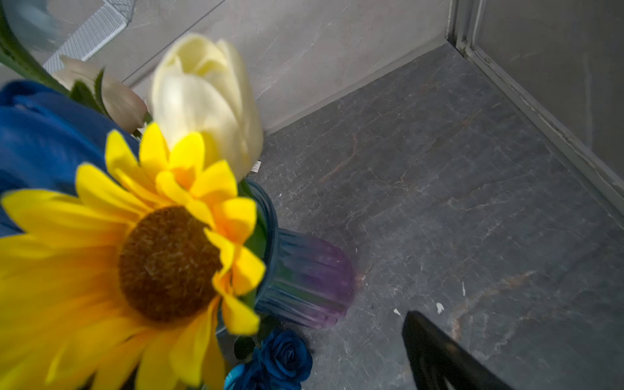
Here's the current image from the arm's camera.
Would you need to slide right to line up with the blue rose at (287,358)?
No.

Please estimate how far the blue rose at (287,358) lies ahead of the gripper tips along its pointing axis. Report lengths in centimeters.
Close to 9.1 cm.

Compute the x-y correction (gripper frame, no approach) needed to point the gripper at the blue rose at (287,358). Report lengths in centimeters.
The gripper should go 1.8 cm to the left and 19.5 cm down.

